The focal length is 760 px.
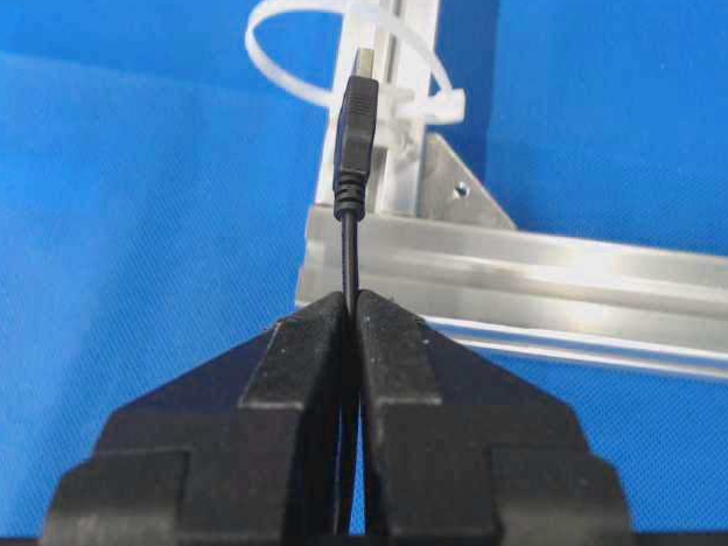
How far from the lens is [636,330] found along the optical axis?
0.681ft

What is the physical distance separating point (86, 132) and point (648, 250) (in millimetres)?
182

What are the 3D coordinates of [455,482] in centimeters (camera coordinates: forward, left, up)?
(7.1, -0.9, -2.0)

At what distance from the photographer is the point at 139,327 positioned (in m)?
0.231

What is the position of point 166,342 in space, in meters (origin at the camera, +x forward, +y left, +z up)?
(0.230, 0.060, -0.021)

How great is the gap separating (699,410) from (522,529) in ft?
0.593

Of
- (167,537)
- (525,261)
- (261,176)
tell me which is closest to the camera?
(167,537)

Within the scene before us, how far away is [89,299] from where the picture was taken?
0.767 feet

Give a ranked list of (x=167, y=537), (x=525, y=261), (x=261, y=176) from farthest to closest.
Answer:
1. (x=261, y=176)
2. (x=525, y=261)
3. (x=167, y=537)

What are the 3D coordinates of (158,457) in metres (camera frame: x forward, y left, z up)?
(0.071, 0.020, -0.018)

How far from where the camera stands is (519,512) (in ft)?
0.220

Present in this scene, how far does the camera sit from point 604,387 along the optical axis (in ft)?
0.741

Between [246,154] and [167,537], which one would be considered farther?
[246,154]

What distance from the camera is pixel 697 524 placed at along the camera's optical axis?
21.3 centimetres

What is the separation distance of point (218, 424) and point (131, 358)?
16.0cm

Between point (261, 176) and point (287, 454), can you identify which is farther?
point (261, 176)

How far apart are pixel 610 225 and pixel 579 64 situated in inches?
2.42

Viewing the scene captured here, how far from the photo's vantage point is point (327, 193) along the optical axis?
0.218 meters

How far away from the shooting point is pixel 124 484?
0.068 m

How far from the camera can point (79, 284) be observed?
0.236 m

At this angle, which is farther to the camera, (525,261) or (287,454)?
(525,261)

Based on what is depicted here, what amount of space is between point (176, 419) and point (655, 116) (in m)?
0.227

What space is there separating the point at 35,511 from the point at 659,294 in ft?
0.612
